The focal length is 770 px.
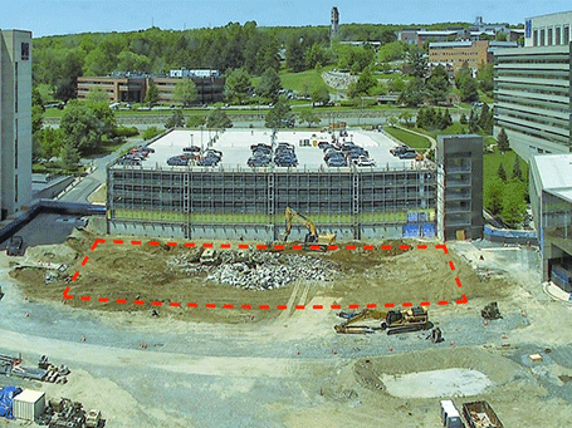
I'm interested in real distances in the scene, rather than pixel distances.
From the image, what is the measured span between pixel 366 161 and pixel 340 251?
1236 centimetres

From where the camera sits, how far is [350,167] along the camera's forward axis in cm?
6822

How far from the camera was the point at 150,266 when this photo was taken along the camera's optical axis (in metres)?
58.8

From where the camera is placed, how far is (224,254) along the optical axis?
6076cm

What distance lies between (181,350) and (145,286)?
11.7 m

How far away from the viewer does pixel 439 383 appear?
38.8 metres

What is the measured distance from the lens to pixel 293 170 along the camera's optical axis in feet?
217

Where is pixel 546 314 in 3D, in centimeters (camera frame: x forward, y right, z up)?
(4777, 1617, -625)

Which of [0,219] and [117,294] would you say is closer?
[117,294]

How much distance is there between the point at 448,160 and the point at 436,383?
28.5m

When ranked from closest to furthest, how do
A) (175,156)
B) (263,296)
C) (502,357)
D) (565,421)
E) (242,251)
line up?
(565,421), (502,357), (263,296), (242,251), (175,156)

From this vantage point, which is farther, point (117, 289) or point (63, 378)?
point (117, 289)

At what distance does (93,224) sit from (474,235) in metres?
33.0

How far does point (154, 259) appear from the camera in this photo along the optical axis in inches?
2394

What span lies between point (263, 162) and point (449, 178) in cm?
1722

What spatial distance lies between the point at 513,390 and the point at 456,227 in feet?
91.8

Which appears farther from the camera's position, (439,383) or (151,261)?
(151,261)

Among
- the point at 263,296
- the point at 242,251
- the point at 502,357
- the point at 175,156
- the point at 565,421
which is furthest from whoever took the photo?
the point at 175,156

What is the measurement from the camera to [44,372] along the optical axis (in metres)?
39.6

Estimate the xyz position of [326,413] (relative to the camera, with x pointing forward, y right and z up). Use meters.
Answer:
(35.60, 1.85, -9.21)

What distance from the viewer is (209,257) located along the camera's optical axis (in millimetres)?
59026

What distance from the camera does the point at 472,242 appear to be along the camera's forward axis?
6366cm

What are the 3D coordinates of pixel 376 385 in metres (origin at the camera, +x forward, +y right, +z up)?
(38.39, 4.50, -8.57)
